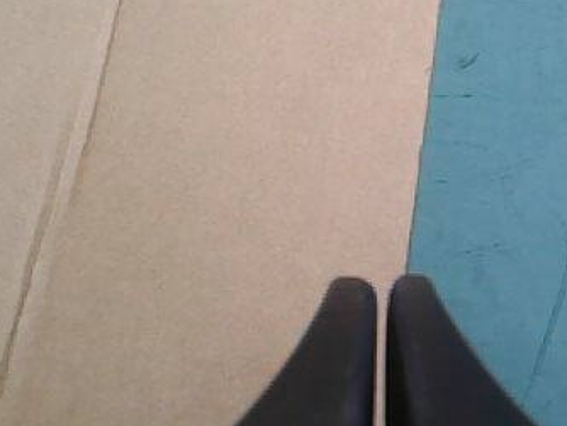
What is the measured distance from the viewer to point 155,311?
0.227 m

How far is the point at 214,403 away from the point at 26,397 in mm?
47

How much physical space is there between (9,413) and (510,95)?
158mm

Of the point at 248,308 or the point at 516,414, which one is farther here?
the point at 248,308

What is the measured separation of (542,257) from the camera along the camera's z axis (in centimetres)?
22.6

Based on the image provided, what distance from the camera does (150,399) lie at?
0.726ft

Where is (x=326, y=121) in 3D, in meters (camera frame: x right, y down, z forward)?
(0.012, -0.026, 0.236)

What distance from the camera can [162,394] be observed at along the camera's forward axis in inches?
8.72

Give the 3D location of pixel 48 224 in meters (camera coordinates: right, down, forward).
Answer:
(-0.063, 0.003, 0.237)

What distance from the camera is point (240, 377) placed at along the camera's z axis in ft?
0.726

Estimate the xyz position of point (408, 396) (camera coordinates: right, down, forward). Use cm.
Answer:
(1.3, 1.9, 9.0)

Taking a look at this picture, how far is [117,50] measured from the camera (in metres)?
0.249

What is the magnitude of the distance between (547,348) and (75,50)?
0.157 meters

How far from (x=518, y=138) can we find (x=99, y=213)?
0.390 feet

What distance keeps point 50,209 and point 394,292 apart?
14.7 cm

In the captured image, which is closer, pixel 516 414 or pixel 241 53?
pixel 516 414

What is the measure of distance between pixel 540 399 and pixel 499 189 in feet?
0.185

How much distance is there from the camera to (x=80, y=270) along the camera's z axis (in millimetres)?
232

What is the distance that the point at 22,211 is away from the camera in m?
0.239

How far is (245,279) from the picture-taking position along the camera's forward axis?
0.227 m
